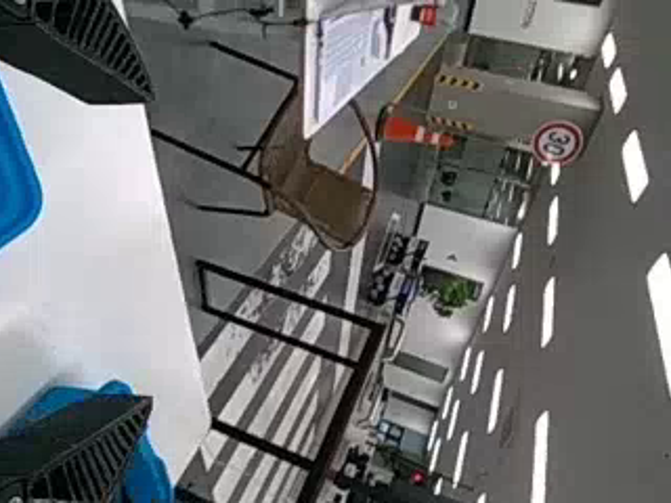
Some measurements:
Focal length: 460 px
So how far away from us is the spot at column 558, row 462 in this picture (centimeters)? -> Approximately 445.3 centimeters.
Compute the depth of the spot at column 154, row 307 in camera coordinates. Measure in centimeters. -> Approximately 60.0 centimeters.
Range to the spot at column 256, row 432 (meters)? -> Approximately 4.107 meters.
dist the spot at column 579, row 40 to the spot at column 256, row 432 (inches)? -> Approximately 352.4 inches.
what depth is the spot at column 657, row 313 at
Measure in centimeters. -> Approximately 341.3 centimeters.
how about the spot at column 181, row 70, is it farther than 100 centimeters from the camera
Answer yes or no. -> Yes.
